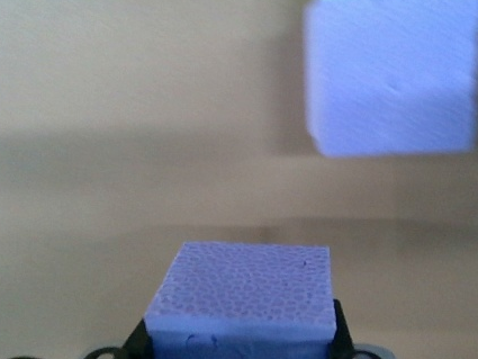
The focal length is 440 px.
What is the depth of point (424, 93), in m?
0.164
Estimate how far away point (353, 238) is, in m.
0.239
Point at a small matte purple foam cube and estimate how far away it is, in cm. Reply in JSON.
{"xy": [240, 316], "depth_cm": 13.0}
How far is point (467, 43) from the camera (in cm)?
15.7
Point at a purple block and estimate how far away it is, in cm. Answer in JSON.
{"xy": [395, 60], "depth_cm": 15.9}
